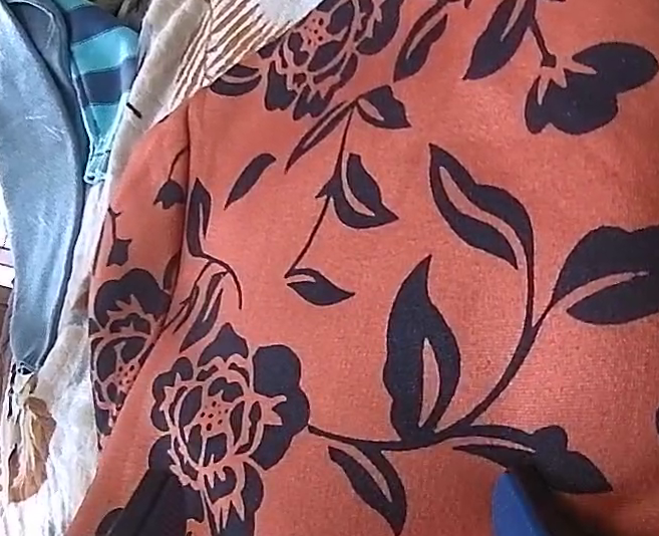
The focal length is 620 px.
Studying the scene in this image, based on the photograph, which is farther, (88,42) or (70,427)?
(88,42)

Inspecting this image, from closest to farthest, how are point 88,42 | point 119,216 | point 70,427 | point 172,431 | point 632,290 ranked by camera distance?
point 632,290 → point 172,431 → point 119,216 → point 70,427 → point 88,42

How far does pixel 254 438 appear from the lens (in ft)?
0.518

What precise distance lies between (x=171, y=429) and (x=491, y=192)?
127mm

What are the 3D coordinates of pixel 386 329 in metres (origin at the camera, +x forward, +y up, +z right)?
(0.134, -0.013, 0.013)

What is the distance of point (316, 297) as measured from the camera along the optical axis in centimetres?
15.4

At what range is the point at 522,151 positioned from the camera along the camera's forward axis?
11.6 centimetres

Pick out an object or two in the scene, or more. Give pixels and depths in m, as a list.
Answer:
- garment (453, 249): 0.126 m

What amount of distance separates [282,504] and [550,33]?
124 mm

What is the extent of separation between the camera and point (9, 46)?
0.532m

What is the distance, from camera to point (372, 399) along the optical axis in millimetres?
132

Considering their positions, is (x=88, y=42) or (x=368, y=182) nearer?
(x=368, y=182)

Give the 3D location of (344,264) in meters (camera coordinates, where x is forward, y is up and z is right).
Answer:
(0.149, 0.001, 0.004)

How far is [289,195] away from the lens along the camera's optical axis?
0.174 m

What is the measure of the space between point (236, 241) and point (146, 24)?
14.02 inches

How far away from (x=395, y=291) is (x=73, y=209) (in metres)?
0.488

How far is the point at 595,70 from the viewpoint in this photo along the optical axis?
0.106 m

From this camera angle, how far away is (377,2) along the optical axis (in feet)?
0.556
